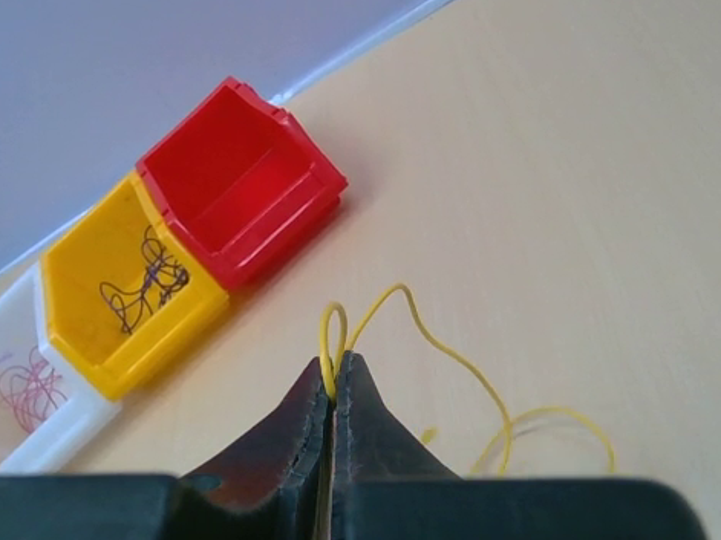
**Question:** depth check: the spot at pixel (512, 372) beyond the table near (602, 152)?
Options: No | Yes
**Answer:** No

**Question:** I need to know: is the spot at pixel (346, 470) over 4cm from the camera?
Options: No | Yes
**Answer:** Yes

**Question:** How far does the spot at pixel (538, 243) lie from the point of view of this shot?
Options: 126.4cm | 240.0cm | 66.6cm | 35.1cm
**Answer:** 35.1cm

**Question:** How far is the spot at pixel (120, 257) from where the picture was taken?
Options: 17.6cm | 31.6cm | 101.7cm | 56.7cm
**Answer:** 56.7cm

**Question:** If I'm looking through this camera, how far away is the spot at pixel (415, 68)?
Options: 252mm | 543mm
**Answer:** 543mm

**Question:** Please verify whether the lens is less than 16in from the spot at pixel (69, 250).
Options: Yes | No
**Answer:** No

